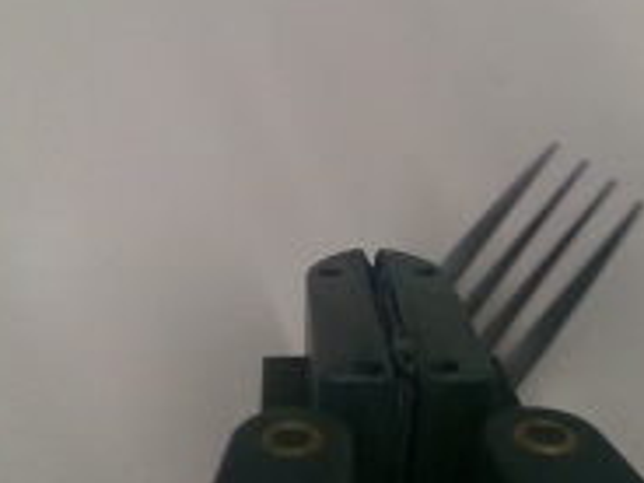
Estimate the camera's range to the fork seen at (544, 257).
Options: 654 mm | 306 mm | 1401 mm | 143 mm

143 mm

Please tell me the depth of the surface at (82, 152) as seen from the camera.
Options: 149 mm | 101 mm

149 mm

In terms of distance to the camera, which is greater: the surface at (561, 19) or the surface at (26, 453)?
Options: the surface at (561, 19) | the surface at (26, 453)

the surface at (561, 19)

From where this photo was taken, how far away is the surface at (635, 250)?
Options: 143 mm | 78 mm | 42 mm | 264 mm

143 mm

I need to know: is the surface at (491, 383) over 30 mm from the camera?
Options: No | Yes

Yes

What's the depth to the surface at (19, 117)?
Options: 346 mm | 228 mm | 99 mm | 151 mm

151 mm

